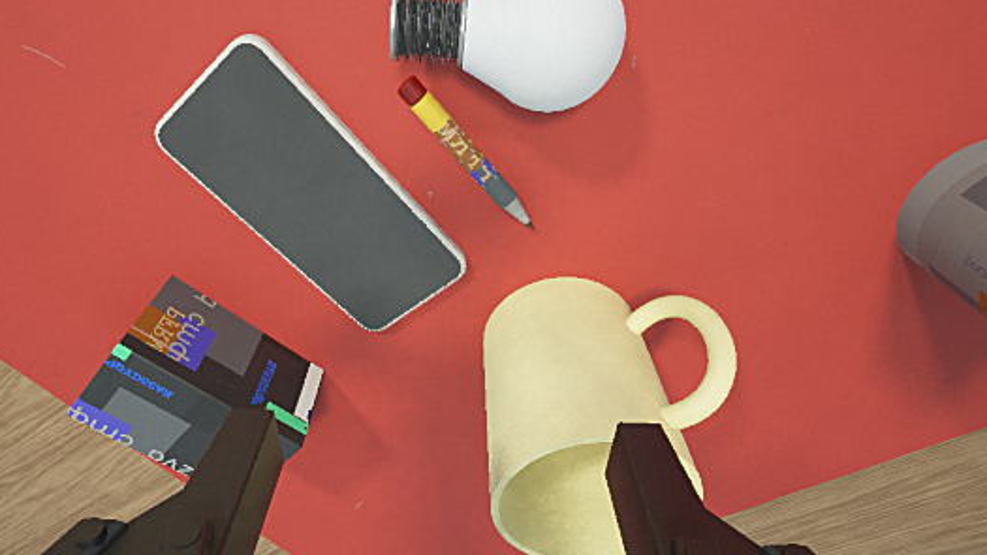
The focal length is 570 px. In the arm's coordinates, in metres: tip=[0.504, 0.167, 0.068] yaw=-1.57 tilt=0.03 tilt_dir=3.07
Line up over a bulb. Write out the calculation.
Bulb: pixel (521, 31)
Where the gripper would land: (454, 156)
Error right in the image: about 0.020 m
Error up in the image: about 0.059 m
Image right, in the arm's axes = (cos(yaw), sin(yaw)) = (cos(-1.57), sin(-1.57)) = (0.001, -1.000)
Image up, in the arm's axes = (-sin(yaw), cos(yaw)) = (1.000, 0.001)
Move = error right * image right + error up * image up = 0.020 * (0.001, -1.000) + 0.059 * (1.000, 0.001) = (0.059, -0.020) m
Target = tip + move = (0.504, 0.167) + (0.059, -0.020) = (0.563, 0.147) m
Length of the move = sqrt(0.059^2 + (-0.020)^2) = 0.062 m
Already lined up (within 0.02 m)? 0.062 >= 0.02, so no
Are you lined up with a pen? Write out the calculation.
Pen: pixel (461, 147)
Where the gripper would land: (454, 156)
Error right in the image: about 0.002 m
Error up in the image: about 0.005 m
Image right, in the arm's axes = (cos(yaw), sin(yaw)) = (cos(-1.57), sin(-1.57)) = (0.001, -1.000)
Image up, in the arm's axes = (-sin(yaw), cos(yaw)) = (1.000, 0.001)
Move = error right * image right + error up * image up = 0.002 * (0.001, -1.000) + 0.005 * (1.000, 0.001) = (0.005, -0.002) m
Target = tip + move = (0.504, 0.167) + (0.005, -0.002) = (0.509, 0.165) m
Length of the move = sqrt(0.005^2 + (-0.002)^2) = 0.005 m
Lined up (within 0.02 m)? 0.005 < 0.02, so yes
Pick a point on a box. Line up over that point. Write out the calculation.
Box: pixel (194, 380)
Where the gripper would land: (454, 156)
Error right in the image: about -0.118 m
Error up in the image: about -0.095 m
Image right, in the arm's axes = (cos(yaw), sin(yaw)) = (cos(-1.57), sin(-1.57)) = (0.001, -1.000)
Image up, in the arm's axes = (-sin(yaw), cos(yaw)) = (1.000, 0.001)
Move = error right * image right + error up * image up = -0.118 * (0.001, -1.000) + (-0.095) * (1.000, 0.001) = (-0.095, 0.118) m
Target = tip + move = (0.504, 0.167) + (-0.095, 0.118) = (0.409, 0.285) m
Length of the move = sqrt((-0.095)^2 + 0.118^2) = 0.151 m
Already lined up (within 0.02 m)? 0.151 >= 0.02, so no
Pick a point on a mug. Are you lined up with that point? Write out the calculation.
Mug: pixel (574, 396)
Where the gripper would land: (454, 156)
Error right in the image: about 0.050 m
Error up in the image: about -0.067 m
Image right, in the arm's axes = (cos(yaw), sin(yaw)) = (cos(-1.57), sin(-1.57)) = (0.001, -1.000)
Image up, in the arm's axes = (-sin(yaw), cos(yaw)) = (1.000, 0.001)
Move = error right * image right + error up * image up = 0.050 * (0.001, -1.000) + (-0.067) * (1.000, 0.001) = (-0.067, -0.050) m
Target = tip + move = (0.504, 0.167) + (-0.067, -0.050) = (0.437, 0.117) m
Length of the move = sqrt((-0.067)^2 + (-0.050)^2) = 0.084 m
Lined up (within 0.02 m)? 0.084 >= 0.02, so no
